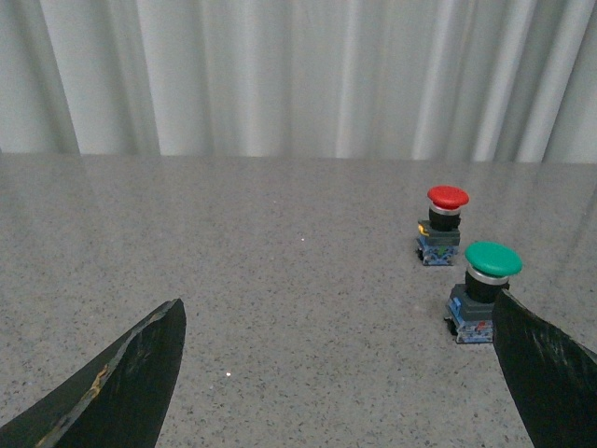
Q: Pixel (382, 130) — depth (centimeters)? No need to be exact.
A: 68 cm
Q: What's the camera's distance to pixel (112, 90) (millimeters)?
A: 665 mm
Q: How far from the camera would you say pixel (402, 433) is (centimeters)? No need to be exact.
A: 23 cm
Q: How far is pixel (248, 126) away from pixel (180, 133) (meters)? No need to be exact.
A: 0.13 m
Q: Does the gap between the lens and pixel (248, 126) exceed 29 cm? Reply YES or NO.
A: YES
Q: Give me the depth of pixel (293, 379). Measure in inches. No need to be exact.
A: 10 in
